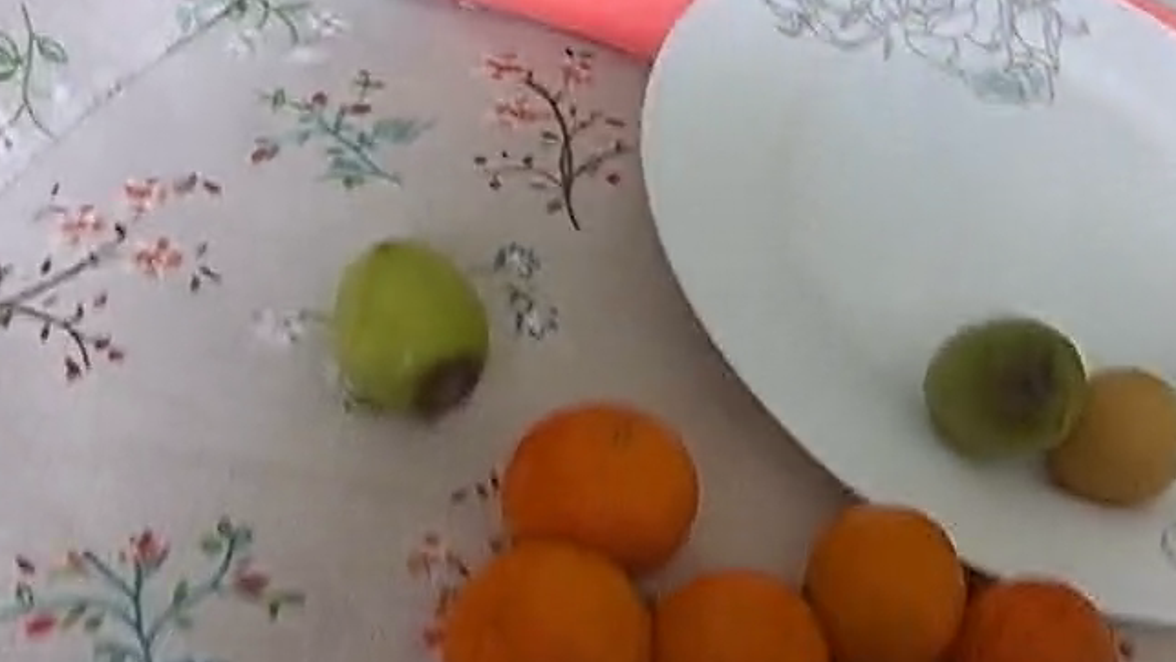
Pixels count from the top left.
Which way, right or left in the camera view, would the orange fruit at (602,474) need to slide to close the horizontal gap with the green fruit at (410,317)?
Left
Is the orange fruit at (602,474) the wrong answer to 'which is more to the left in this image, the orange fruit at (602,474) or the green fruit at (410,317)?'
Yes
